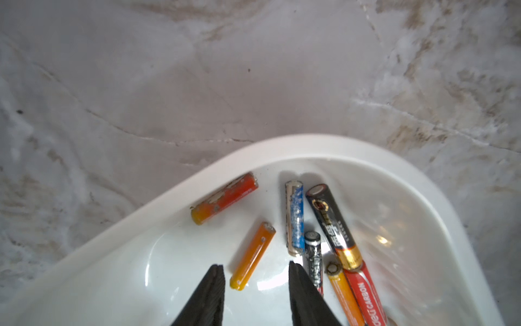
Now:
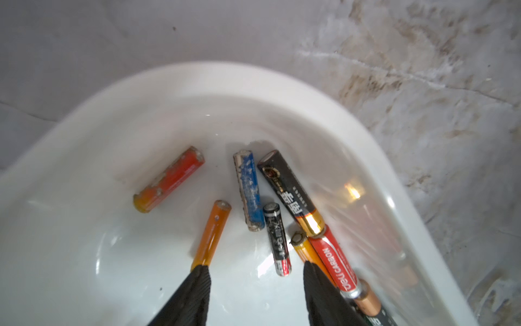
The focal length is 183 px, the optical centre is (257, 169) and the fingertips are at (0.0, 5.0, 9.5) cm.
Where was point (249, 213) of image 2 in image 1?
[293, 238]
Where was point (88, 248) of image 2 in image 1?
[142, 250]
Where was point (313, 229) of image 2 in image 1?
[351, 262]
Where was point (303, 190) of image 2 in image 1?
[346, 225]
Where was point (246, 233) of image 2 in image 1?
[284, 256]
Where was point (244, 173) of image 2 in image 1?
[294, 202]
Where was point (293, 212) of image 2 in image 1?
[334, 244]
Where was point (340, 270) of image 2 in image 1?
[372, 307]
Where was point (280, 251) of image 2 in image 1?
[316, 278]
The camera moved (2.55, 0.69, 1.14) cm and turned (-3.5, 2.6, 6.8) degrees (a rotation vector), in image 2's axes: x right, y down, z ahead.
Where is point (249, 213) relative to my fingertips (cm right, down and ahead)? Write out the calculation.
In image 1: (293, 238)
Lens distortion: small
Corrected for the turn = (293, 238) rotated by (3.5, -2.6, -6.8) degrees = (291, 221)
Disparity in x = 291 − 249 = 42 px
Pixels from centre = 291 − 257 = 34 px
Depth = (focal length × move right − pixels from centre × move ahead) ÷ disparity = (183 × 2.55 − 34 × 1.14) ÷ 42 = (466.65 − 38.76) ÷ 42 = 427.89 ÷ 42 = 10.2 cm
Right of the camera ≈ -0.4 cm
Down from the camera ≈ 2.3 cm
Offset = (right, down, depth) − fingertips = (-0.4, 2.3, 10.2) − (0.0, 5.0, 9.5) = (-0.4, -2.7, 0.7) cm
Between the fingers? no
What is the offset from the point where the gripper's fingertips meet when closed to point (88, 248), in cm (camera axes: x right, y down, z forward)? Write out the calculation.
In image 1: (142, 250)
Lens distortion: small
Corrected for the turn = (142, 250) rotated by (3.5, -2.6, -6.8) degrees = (143, 252)
Disparity in x = 143 − 88 = 55 px
Pixels from centre = 143 − 257 = -114 px
Depth = (focal length × move right − pixels from centre × move ahead) ÷ disparity = (183 × 2.55 − (-114) × 1.14) ÷ 55 = (466.65 − (-129.96)) ÷ 55 = 596.61 ÷ 55 = 10.8 cm
Right of the camera ≈ -10.0 cm
Down from the camera ≈ 4.4 cm
Offset = (right, down, depth) − fingertips = (-10.0, 4.4, 10.8) − (0.0, 5.0, 9.5) = (-10.0, -0.6, 1.3) cm
Between the fingers? no
